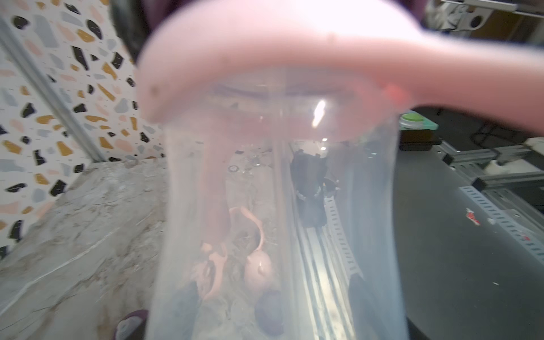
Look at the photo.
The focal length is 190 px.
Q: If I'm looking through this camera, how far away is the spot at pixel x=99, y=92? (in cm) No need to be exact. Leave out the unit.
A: 61
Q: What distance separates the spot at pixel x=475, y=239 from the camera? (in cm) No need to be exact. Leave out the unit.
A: 44
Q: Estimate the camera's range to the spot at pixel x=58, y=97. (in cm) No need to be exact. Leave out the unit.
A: 60
